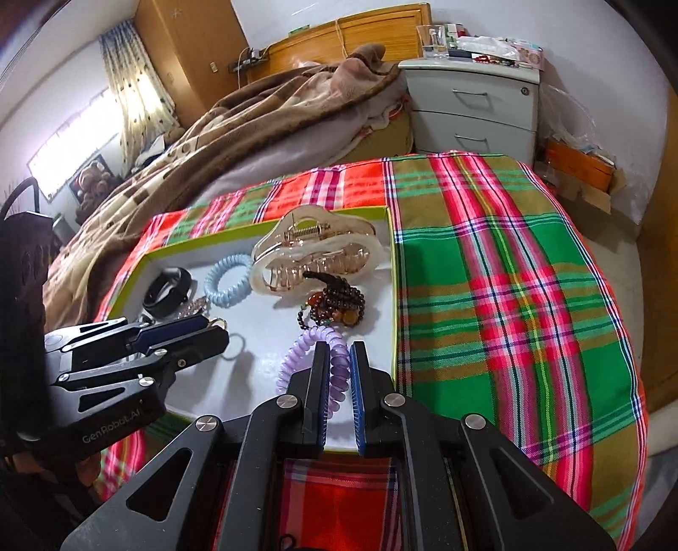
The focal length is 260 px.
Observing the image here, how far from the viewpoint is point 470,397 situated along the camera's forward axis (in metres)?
0.111

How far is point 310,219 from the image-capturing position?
0.162 meters

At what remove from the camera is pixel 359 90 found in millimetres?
558

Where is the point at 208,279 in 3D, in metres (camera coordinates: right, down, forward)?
(-0.114, -0.005, 0.211)

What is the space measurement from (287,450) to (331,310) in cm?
9.5

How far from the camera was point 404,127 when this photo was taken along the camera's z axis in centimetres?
69.0

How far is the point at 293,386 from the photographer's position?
0.088 m

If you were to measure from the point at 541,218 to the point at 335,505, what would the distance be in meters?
0.246

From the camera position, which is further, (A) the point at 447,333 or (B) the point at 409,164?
(B) the point at 409,164

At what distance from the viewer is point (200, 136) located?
2.665 feet

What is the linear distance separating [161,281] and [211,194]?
28.9 cm

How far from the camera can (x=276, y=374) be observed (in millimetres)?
148

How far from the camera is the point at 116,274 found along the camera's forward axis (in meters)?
0.394

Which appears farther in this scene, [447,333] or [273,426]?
[447,333]

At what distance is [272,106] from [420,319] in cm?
100.8

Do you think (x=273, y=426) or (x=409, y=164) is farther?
(x=409, y=164)

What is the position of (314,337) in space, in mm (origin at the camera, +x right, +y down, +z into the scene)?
(-12, 28, 140)

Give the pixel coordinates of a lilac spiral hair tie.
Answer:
[311,356]
